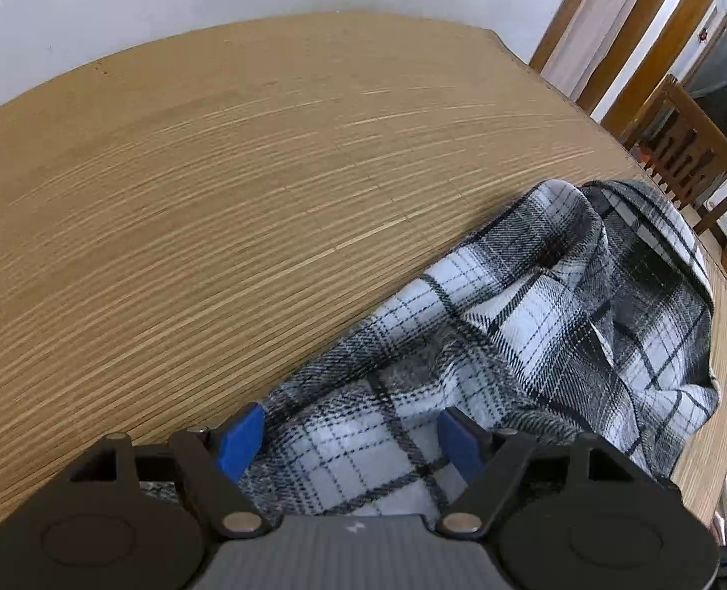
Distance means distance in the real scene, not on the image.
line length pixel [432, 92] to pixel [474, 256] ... 27 centimeters.
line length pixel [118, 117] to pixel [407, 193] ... 29 centimeters.
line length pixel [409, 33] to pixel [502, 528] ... 66 centimeters.
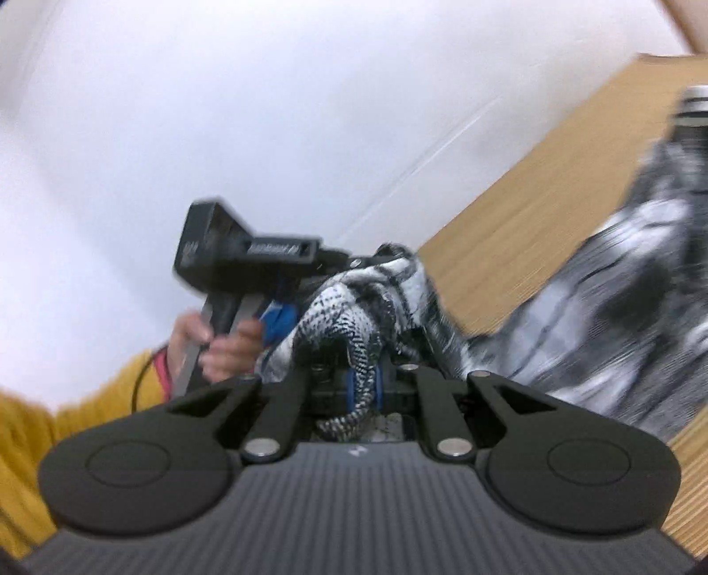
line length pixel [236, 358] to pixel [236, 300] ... 5 centimeters.
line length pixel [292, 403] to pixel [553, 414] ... 6 centimeters.
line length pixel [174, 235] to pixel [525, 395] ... 78 centimeters.
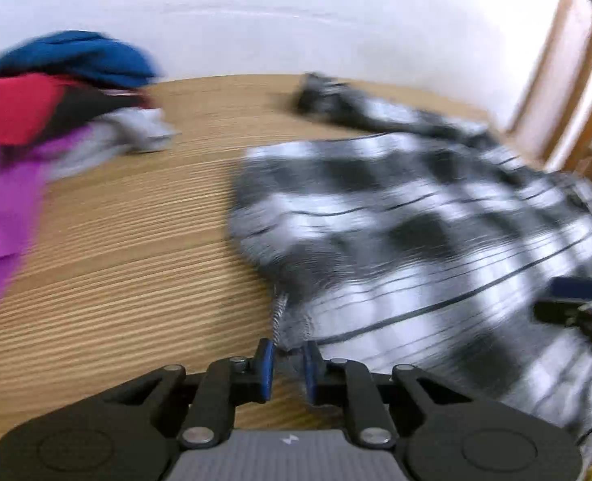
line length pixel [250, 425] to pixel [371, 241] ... 18 centimeters.
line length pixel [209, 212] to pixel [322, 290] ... 14 centimeters.
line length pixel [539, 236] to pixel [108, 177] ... 56 centimeters.
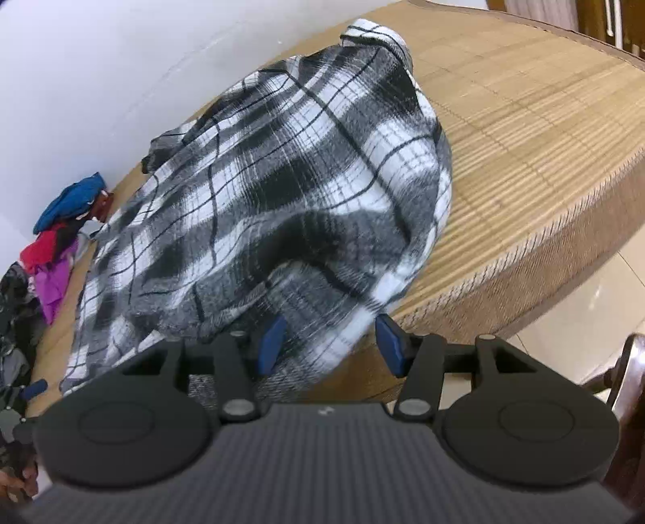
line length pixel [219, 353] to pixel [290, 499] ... 6 centimeters.
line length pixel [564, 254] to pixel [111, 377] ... 24 centimeters.
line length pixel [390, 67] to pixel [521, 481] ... 31 centimeters.
